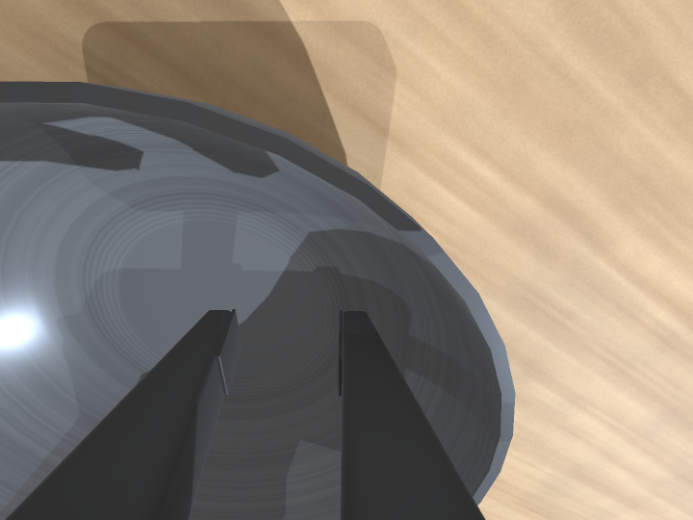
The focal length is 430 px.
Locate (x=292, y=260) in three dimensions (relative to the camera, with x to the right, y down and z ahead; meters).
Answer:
(-0.018, 0.000, 0.144)

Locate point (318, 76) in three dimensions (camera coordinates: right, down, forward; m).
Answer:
(-0.008, -0.050, 0.117)

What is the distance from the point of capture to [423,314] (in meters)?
0.124

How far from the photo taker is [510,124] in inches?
4.83

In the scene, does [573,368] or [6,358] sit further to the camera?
[573,368]

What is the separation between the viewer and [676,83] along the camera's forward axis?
0.381 ft

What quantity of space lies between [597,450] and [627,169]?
14.2cm

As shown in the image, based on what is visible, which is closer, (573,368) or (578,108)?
(578,108)

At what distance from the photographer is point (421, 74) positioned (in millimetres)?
116

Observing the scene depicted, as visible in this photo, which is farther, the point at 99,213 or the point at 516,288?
the point at 516,288

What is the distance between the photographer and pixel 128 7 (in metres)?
0.109

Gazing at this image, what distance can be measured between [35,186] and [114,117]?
0.144 feet

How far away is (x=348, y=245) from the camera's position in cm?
13.0

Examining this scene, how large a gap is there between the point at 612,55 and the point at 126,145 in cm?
12.7

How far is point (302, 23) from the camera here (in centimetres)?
11.0

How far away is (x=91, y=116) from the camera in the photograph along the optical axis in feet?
0.286

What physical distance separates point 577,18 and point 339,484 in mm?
167
